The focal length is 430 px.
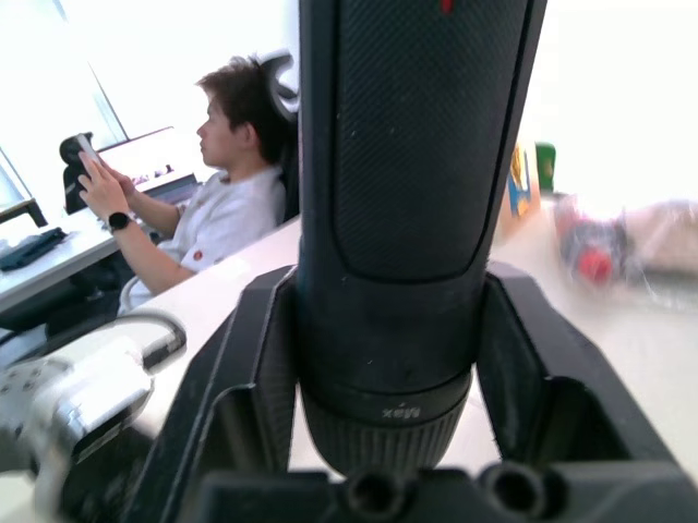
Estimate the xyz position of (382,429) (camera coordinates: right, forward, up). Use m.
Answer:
(0.006, 0.083, -0.033)

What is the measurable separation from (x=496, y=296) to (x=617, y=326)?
37.8 cm

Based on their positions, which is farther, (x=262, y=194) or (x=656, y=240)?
(x=262, y=194)

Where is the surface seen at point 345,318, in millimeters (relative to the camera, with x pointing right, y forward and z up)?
(-1, 74, -10)

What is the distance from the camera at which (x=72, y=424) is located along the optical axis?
19.3cm

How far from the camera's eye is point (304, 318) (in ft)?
0.267

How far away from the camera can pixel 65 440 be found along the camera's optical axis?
0.194 m

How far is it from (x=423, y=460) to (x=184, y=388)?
0.180ft

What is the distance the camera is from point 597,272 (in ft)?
1.398

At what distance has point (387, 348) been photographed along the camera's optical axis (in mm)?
75

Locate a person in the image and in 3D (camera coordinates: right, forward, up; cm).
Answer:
(235, 196), at (-26.5, 96.9, 14.5)

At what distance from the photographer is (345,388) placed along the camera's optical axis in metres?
0.081

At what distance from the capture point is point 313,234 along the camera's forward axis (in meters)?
0.070

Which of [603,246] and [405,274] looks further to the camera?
[603,246]

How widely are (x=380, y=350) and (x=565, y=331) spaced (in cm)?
3.0

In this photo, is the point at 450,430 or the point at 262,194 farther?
the point at 262,194

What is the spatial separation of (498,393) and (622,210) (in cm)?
48.7

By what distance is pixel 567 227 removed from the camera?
48.4 cm
